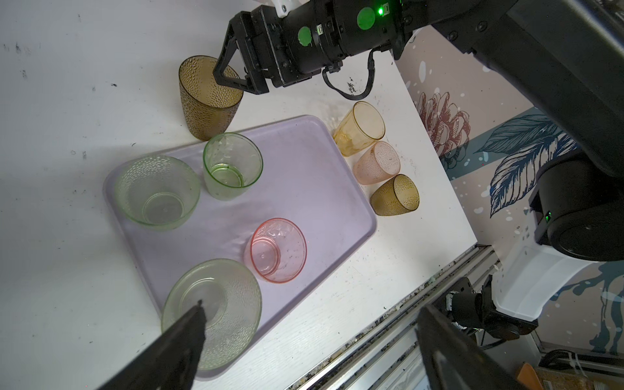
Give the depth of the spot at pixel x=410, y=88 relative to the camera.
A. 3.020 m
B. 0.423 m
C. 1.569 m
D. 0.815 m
D

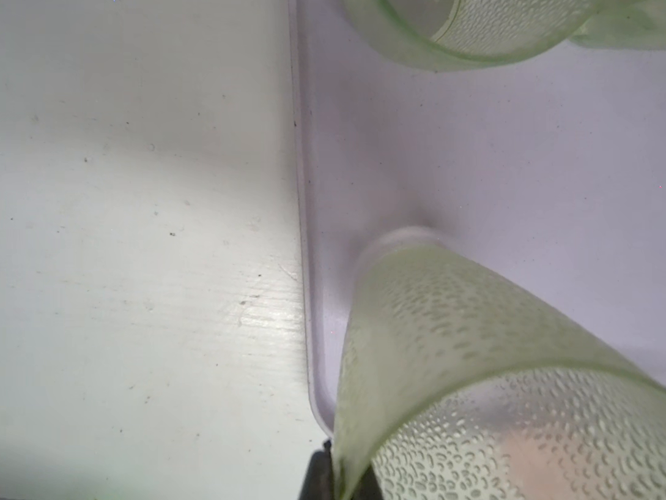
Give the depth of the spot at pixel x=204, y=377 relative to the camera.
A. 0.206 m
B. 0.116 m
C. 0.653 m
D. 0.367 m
A

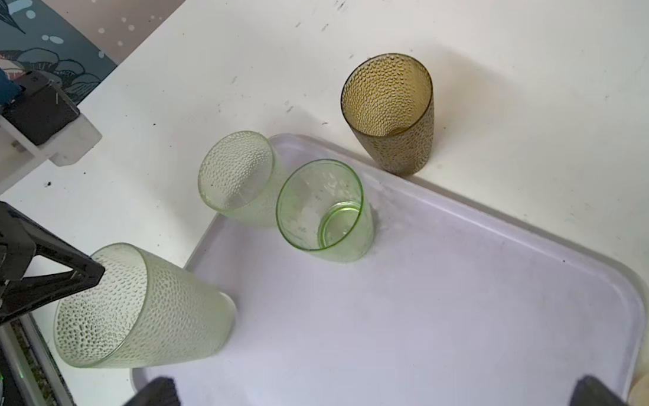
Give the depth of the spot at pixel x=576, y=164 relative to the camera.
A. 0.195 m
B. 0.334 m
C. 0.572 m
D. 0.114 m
B

